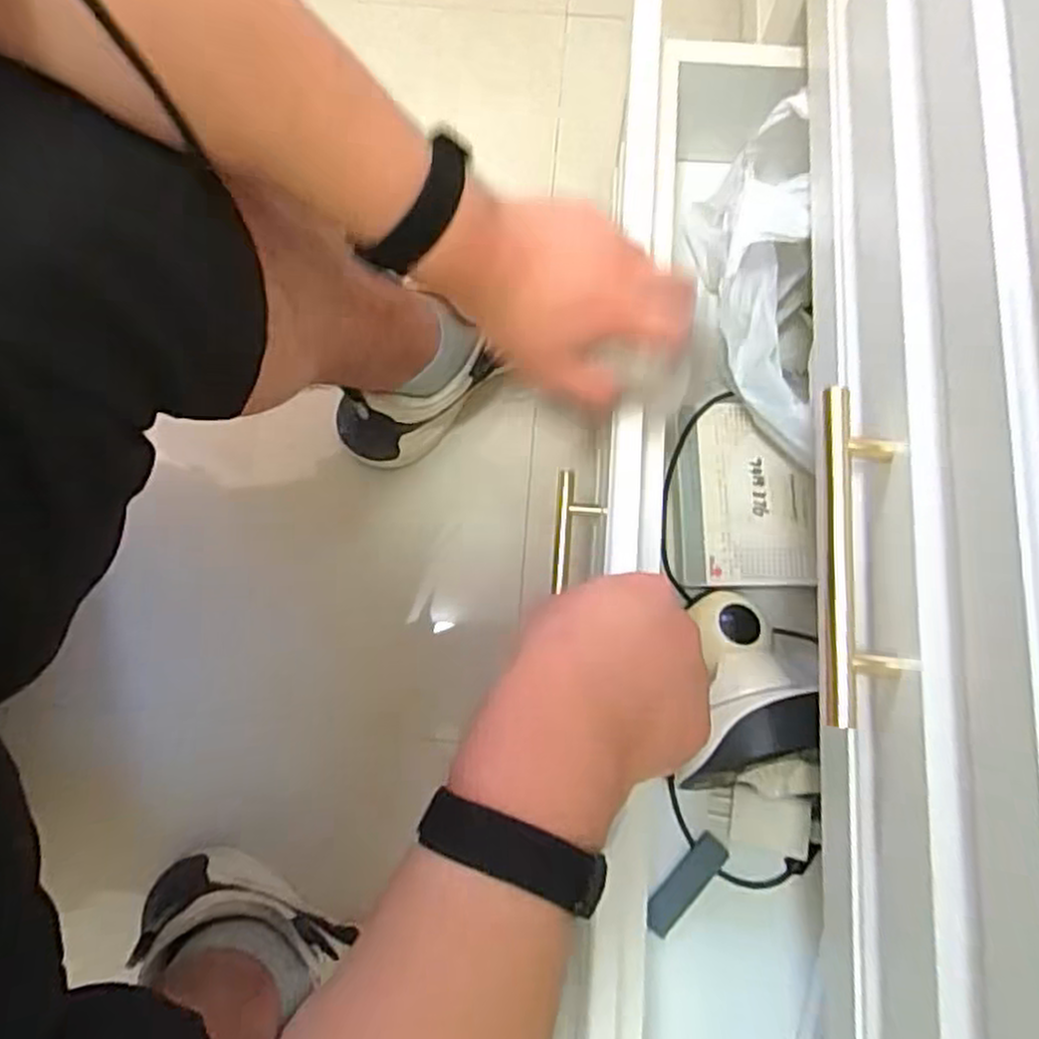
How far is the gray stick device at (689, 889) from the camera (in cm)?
53.8
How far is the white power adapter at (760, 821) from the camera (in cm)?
54.4
